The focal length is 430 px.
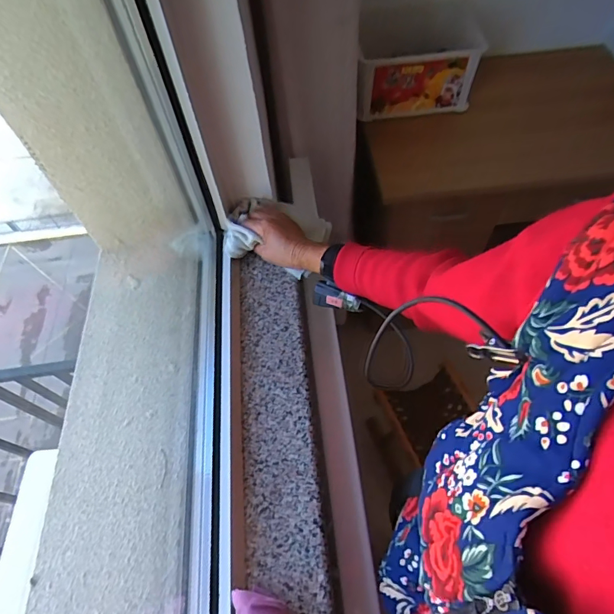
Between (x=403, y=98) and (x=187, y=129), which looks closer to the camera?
(x=187, y=129)

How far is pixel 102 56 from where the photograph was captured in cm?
49.3

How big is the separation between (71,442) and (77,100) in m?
0.451

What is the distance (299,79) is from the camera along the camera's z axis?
0.811 metres

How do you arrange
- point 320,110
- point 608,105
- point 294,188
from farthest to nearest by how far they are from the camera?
point 608,105, point 294,188, point 320,110

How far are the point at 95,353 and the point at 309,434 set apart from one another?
1.191ft

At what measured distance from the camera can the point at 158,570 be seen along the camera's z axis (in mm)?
486

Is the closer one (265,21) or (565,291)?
(565,291)

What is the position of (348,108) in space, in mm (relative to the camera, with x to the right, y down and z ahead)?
(86, -408, 883)

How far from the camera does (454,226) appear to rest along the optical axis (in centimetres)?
117.3

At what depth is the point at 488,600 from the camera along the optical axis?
0.748 feet

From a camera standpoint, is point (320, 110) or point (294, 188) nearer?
point (320, 110)

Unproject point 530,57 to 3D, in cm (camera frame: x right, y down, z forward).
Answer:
(65.0, -72.4, 124.5)

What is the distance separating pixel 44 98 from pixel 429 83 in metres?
0.889

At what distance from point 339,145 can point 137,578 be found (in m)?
0.845

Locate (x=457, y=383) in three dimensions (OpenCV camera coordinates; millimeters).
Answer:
(419, 212, 1194)

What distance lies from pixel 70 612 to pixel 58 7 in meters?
0.658

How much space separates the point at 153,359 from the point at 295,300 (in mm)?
229

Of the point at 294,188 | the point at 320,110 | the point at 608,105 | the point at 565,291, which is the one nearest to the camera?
the point at 565,291

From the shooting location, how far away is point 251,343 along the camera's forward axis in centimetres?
61.1

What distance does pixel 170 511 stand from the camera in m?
0.518

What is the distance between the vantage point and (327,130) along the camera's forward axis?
0.909m

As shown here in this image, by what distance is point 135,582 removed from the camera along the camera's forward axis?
486 mm
